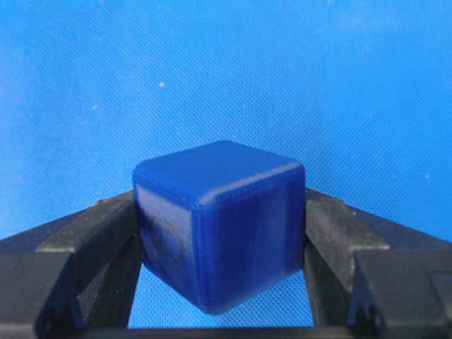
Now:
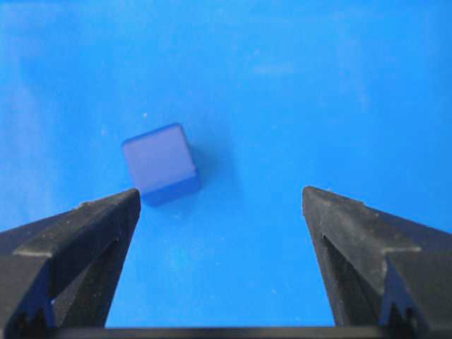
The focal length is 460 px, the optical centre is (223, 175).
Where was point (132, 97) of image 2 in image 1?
[145, 62]
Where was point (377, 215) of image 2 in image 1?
on the gripper
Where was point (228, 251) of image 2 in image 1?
[279, 314]
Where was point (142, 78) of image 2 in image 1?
[162, 35]
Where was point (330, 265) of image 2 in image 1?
on the gripper
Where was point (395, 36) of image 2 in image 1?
out of view
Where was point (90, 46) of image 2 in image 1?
out of view
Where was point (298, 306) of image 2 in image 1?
out of view
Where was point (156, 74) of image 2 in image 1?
[184, 29]
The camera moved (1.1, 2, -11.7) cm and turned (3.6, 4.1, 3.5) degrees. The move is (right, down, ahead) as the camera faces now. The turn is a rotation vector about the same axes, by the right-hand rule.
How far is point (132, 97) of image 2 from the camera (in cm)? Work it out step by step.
Match in image 1: (145, 62)
Lens distortion: small
With the camera's turn undone = (145, 62) rotated by (-3.6, -4.1, -3.5) degrees = (106, 97)
Shift in x = 106 − 132 = -26 px
Pixels from centre = 106 − 223 = -117 px
Depth = (focal length × move right − pixels from centre × move ahead) / shift = (460 × 1.1 − (-117) × (-11.7)) / (-26) = (506 − 1368.9) / (-26) = -862.9 / (-26) = 33.2 cm
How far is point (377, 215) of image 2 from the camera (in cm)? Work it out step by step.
Match in image 1: it moves with the camera, so can't triangulate
Depth by eye ≈ 11.5 cm
